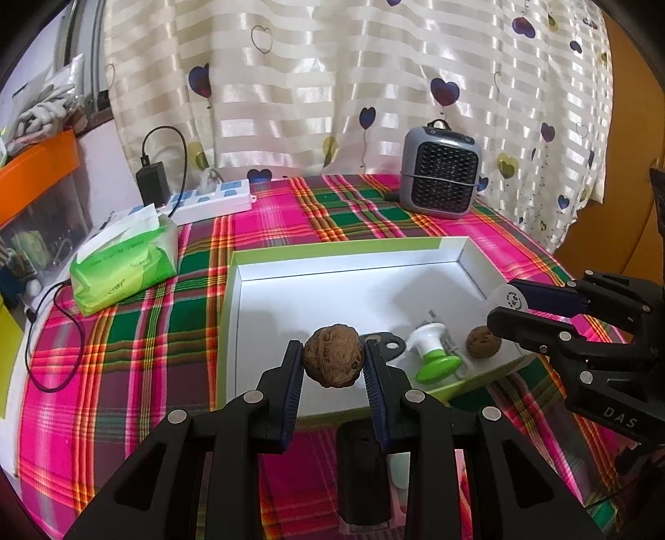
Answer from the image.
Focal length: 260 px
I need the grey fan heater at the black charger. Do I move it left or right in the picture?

Left.

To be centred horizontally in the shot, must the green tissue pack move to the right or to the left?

Right.

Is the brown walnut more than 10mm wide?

Yes.

